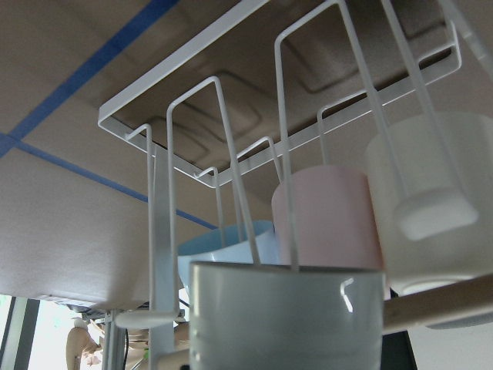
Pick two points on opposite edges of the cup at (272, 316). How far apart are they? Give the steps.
Physical size ≈ 6.2 cm
Opposite edges: (190, 316), (381, 316)
Size in pixels = 381 - 190 = 191 px
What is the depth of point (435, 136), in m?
0.18
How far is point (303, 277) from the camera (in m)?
0.10
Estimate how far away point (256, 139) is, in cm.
31.1
